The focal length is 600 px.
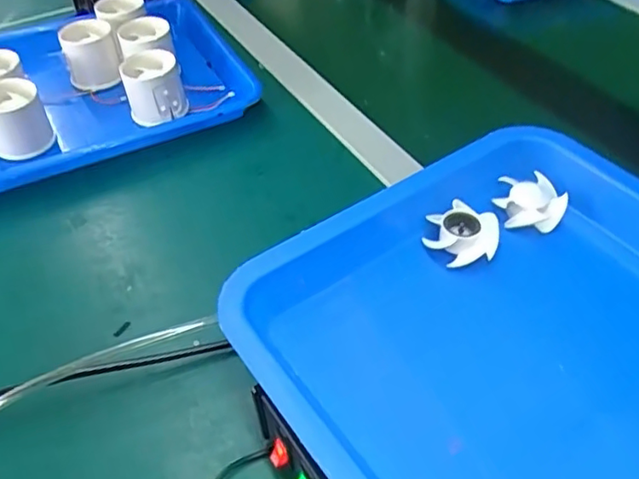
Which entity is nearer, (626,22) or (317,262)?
(317,262)

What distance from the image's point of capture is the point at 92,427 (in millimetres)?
375

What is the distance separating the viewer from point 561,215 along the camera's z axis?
0.377m

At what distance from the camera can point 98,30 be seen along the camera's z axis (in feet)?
1.962

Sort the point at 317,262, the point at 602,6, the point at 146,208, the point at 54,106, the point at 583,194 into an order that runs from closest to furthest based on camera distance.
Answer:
the point at 317,262 < the point at 583,194 < the point at 146,208 < the point at 54,106 < the point at 602,6

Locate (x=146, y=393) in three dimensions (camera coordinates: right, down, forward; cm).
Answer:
(-11.1, 9.9, 38.7)

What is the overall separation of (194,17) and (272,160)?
0.253m

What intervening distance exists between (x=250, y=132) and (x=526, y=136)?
266 mm

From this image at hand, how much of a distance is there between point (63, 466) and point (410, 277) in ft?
0.779

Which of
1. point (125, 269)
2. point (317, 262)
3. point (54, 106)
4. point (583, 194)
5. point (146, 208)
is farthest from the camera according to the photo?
point (54, 106)

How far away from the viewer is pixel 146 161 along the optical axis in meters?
0.551

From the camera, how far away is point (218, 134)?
568mm

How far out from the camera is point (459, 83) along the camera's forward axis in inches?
46.78

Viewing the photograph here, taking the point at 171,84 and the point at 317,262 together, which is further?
the point at 171,84

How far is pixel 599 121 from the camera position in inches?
38.62

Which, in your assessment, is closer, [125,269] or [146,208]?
[125,269]

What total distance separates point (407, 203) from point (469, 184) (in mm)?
51

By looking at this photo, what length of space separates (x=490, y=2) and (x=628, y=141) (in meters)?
0.393

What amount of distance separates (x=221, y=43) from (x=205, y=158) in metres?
0.156

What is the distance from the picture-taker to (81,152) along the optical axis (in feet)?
1.694

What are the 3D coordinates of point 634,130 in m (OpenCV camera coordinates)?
(0.521, -0.180, 0.991)

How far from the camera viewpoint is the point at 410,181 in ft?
1.231

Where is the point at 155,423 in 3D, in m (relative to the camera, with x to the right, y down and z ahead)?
(-0.102, 0.114, 0.373)
